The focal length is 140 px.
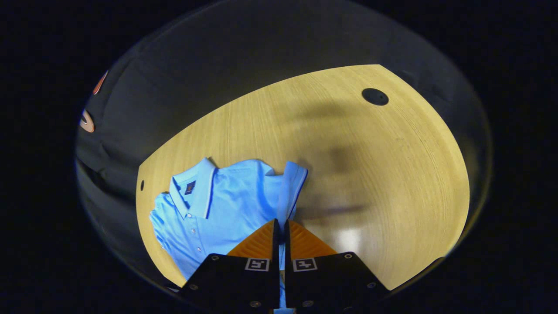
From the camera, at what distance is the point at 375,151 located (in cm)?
15.7

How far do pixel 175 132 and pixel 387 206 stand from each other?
0.54 meters

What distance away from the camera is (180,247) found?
0.20 meters

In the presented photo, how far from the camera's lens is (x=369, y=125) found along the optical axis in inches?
6.76

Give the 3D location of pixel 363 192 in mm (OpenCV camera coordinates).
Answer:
(102, 44, 145)

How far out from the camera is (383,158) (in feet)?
0.49

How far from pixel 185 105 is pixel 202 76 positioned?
0.11 metres

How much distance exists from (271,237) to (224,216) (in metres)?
0.13

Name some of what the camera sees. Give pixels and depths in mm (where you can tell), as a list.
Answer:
- sleeve (291, 187)
- table (370, 174): 149 mm
- blue polo shirt (226, 209): 201 mm
- collar (196, 192): 223 mm

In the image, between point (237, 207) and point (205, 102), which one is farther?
point (205, 102)

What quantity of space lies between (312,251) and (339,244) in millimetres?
84

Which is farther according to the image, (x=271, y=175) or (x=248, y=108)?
(x=248, y=108)

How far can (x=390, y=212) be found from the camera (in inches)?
4.74

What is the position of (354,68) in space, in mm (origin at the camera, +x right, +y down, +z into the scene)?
(175, -245, 225)

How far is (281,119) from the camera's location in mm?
229

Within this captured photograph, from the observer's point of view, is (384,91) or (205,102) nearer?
(384,91)

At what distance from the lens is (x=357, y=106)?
0.19 meters

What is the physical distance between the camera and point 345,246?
0.13 metres
